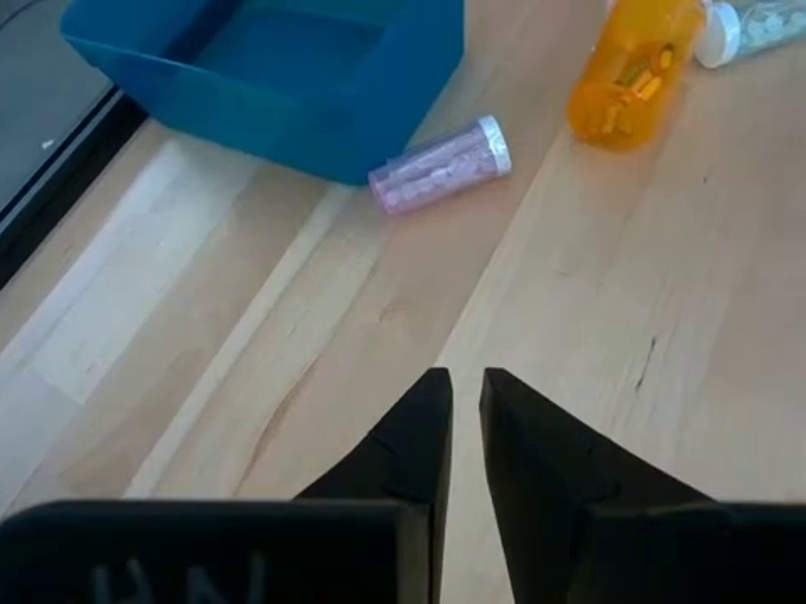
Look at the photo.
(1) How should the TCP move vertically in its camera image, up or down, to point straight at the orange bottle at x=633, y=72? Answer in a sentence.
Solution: Go up.
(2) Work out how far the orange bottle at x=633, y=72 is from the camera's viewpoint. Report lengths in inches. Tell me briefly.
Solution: 9.2 inches.
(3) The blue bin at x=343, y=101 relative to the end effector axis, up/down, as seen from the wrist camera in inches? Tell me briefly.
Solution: Estimate: 2.3 inches up.
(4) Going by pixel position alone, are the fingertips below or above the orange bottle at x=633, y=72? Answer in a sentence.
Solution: The fingertips appear below the orange bottle at x=633, y=72 in the photo.
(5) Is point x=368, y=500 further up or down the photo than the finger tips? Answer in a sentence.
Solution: In the photo, point x=368, y=500 appears further down.
